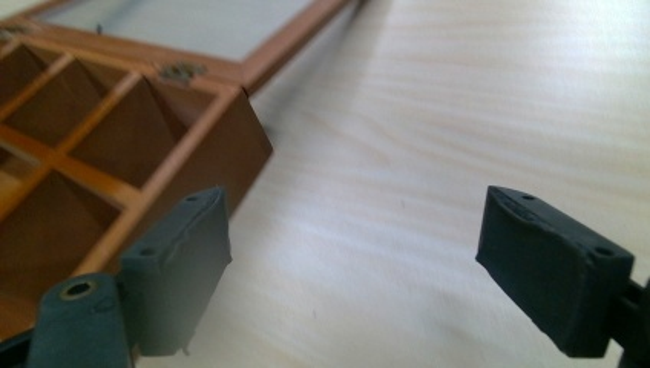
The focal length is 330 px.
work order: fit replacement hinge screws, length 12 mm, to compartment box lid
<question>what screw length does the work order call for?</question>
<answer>the work order calls for 12 mm screws.</answer>
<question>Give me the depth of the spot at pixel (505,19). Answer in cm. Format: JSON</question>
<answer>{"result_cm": 22}</answer>
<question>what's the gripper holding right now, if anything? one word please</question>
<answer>nothing</answer>
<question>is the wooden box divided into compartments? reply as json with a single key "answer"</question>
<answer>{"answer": "yes"}</answer>
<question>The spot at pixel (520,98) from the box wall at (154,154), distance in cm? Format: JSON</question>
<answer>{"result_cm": 21}</answer>
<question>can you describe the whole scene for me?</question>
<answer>a brown wooden box with divided compartments sits at the left on a pale wood-grain surface, with its framed lid swung open. two dark gripper fingers reach in from the lower left and lower right, spread apart. the rest of the surface in view looks clear.</answer>
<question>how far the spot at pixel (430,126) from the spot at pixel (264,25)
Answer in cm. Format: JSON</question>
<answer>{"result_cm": 17}</answer>
